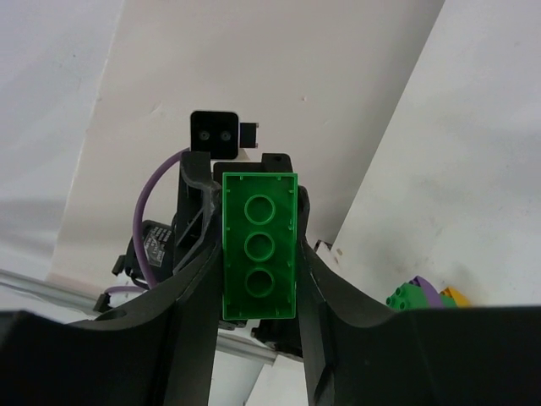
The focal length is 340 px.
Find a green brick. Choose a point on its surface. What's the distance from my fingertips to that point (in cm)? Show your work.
Where the fingertips would meet: at (260, 248), depth ≈ 14.9 cm
Green brick: at (259, 200), depth ≈ 14.6 cm
Forward = object depth − fingertip depth = 14.6 − 14.9 = -0.3 cm
Right of the fingertips ≈ 0.0 cm
Down from the fingertips ≈ -2.1 cm
Total distance = √(forward² + right² + down²) = √((-0.3)² + 0.0² + (-2.1)²) = 2.1 cm
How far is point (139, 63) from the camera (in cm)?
62.8
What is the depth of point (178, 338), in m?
0.075
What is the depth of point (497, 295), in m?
0.301
